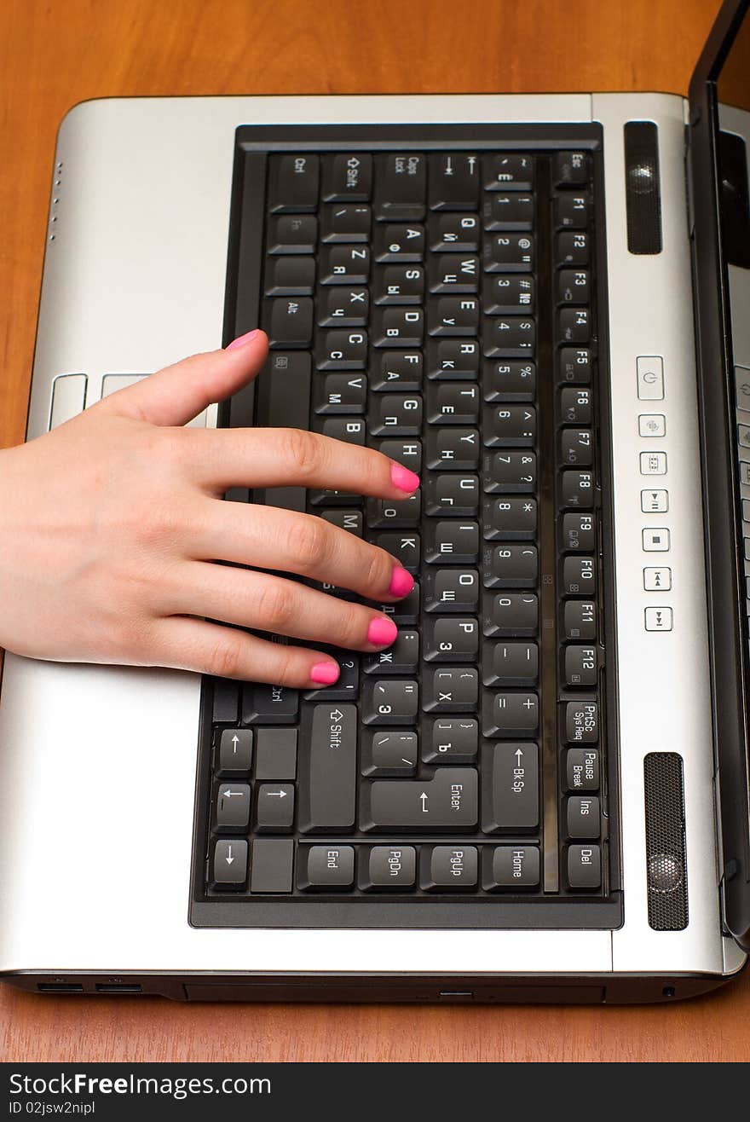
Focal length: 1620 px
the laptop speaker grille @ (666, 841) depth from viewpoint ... 634 mm
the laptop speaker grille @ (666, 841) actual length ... 69 mm
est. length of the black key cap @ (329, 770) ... 50 mm
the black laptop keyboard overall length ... 313 mm
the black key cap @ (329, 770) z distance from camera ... 637 mm
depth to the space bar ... 688 mm
